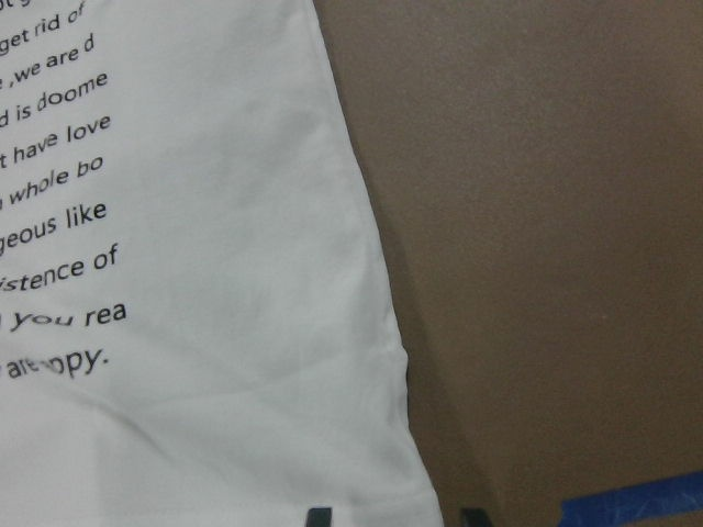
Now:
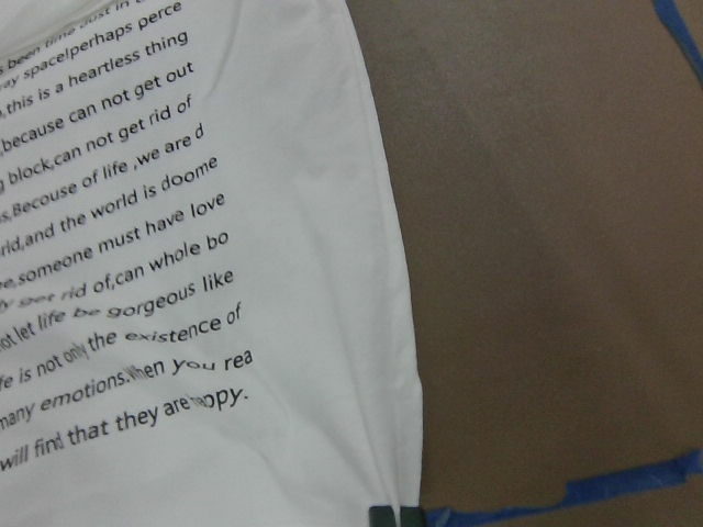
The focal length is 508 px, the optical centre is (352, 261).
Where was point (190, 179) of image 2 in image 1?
[71, 98]
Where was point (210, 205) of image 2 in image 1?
[91, 128]
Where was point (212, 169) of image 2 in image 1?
[100, 87]
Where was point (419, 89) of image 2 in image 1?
out of view
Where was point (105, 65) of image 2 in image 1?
out of view
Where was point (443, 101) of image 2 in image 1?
out of view
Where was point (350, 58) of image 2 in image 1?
out of view
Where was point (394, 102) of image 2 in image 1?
[336, 5]
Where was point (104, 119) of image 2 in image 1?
out of view
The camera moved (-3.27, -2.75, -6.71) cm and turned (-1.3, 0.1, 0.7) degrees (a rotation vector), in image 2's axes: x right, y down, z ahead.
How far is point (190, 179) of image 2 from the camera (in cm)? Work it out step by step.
In image 1: (71, 98)
Lens distortion: small
Corrected for the turn = (71, 98) rotated by (1.3, -0.1, -0.7) degrees = (66, 89)
Parallax in x = 66 - 190 = -124 px
Pixels from centre = 66 - 352 = -286 px
Depth = (focal length * move right - pixels from centre * move ahead) / parallax = (508 * (-3.27) - (-286) * (-6.71)) / (-124) = (-1661.16 - 1919.06) / (-124) = -3580.22 / (-124) = 28.9 cm
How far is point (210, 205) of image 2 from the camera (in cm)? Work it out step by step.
In image 1: (91, 128)
Lens distortion: small
Corrected for the turn = (91, 128) rotated by (1.3, -0.1, -0.7) degrees = (87, 119)
Parallax in x = 87 - 210 = -123 px
Pixels from centre = 87 - 352 = -265 px
Depth = (focal length * move right - pixels from centre * move ahead) / parallax = (508 * (-3.27) - (-265) * (-6.71)) / (-123) = (-1661.16 - 1778.15) / (-123) = -3439.31 / (-123) = 28.0 cm
